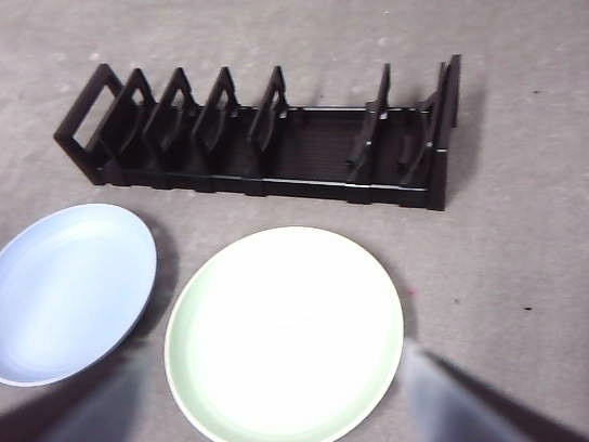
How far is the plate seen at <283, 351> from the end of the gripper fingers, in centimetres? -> 29.6
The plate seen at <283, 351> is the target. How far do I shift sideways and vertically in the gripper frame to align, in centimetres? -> left: 0.3 / down: 15.2
